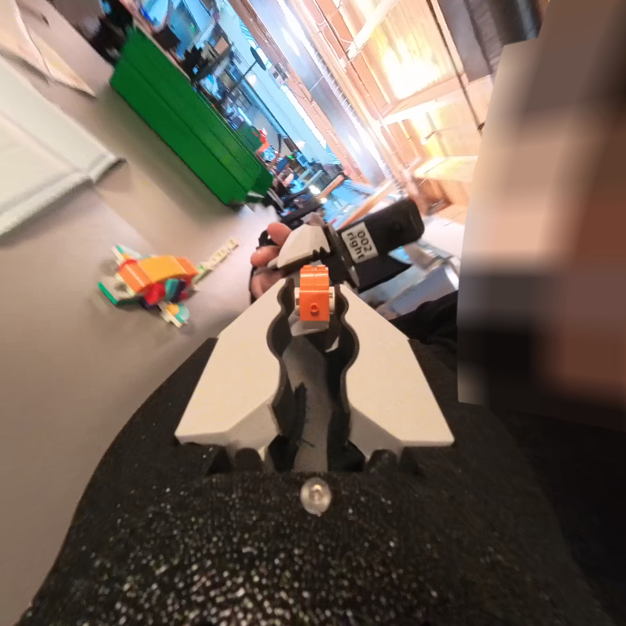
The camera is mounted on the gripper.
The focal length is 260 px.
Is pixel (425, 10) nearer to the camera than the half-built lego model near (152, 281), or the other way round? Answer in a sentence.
The closer one is the half-built lego model near (152, 281).
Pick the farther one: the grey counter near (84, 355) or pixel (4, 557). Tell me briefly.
The grey counter near (84, 355), I'd say.
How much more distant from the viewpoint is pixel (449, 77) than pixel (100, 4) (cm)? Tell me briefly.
87.0cm farther.
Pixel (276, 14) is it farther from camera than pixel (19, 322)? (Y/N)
Y
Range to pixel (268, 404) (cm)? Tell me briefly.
7.1cm from the camera.
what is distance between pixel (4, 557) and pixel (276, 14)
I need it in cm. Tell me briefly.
About 682.0cm.
